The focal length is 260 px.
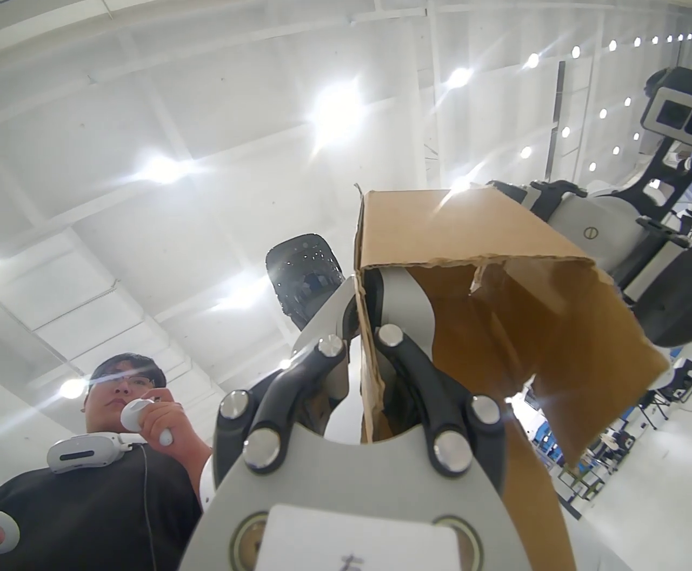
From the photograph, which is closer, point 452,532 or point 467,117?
point 452,532

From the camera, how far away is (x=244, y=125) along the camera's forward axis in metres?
3.599

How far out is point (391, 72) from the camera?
12.030 feet

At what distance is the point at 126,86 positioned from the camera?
3150mm

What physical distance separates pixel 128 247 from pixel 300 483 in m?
5.425

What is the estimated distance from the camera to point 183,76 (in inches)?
125.03

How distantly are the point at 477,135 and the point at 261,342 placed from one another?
543.0 cm

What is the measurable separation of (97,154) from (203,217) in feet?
5.552

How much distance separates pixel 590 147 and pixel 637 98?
127.2 cm

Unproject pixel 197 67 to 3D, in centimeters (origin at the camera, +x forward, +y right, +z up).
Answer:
(316.3, -207.7, 270.7)

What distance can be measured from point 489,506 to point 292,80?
4455mm

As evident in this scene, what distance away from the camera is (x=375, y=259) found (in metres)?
0.098

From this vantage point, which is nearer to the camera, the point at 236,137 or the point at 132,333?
the point at 236,137

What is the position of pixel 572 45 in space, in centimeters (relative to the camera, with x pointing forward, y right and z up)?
(404.9, 362.6, 388.2)

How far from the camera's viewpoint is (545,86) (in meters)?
4.280

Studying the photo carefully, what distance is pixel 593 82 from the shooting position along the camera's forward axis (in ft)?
14.296

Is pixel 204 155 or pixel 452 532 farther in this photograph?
pixel 204 155

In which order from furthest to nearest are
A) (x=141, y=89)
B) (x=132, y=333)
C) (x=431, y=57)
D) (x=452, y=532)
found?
(x=132, y=333) > (x=431, y=57) > (x=141, y=89) > (x=452, y=532)

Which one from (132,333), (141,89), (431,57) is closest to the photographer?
(141,89)

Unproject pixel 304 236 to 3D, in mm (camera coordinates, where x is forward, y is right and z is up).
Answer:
(594, -114, 90)

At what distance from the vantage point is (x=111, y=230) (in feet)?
12.597

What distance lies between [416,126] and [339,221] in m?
1.905

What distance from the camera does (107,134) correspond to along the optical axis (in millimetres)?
3355
